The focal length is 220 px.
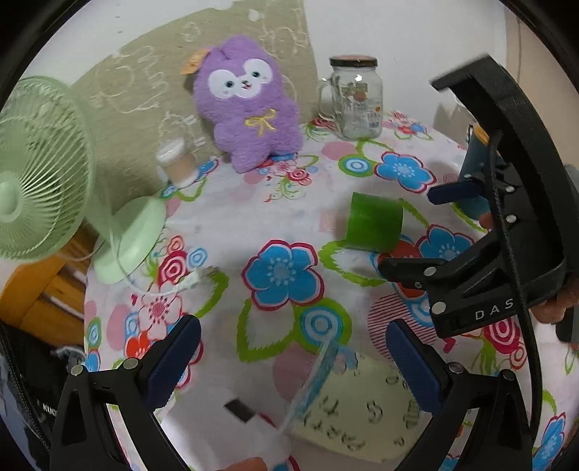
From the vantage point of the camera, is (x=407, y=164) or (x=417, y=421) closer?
(x=417, y=421)

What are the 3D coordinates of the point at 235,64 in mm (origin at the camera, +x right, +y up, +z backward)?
(-79, 265, -222)

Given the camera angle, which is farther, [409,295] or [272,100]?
[272,100]

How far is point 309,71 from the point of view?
320mm

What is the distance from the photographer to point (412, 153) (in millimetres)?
284

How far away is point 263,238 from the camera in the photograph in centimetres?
24.1

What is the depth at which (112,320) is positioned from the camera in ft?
0.710

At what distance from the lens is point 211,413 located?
98mm

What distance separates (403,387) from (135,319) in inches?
10.93

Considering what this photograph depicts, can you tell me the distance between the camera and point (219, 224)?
10.53 inches

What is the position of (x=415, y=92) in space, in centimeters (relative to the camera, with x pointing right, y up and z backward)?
(35.0, 45.1, -43.1)

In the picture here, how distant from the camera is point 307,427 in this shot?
0.280ft

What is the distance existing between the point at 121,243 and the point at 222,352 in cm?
23.8

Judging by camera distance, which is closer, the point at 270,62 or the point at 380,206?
the point at 380,206

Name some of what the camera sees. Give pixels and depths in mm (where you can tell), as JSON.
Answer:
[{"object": "white cup", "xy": [232, 430], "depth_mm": 94}, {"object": "pale yellow-green printed cup", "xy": [362, 409], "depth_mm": 85}, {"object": "wooden chair", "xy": [40, 289]}]

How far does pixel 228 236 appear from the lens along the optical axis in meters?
0.253

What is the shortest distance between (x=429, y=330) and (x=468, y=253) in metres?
0.089

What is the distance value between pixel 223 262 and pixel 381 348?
17.8 cm
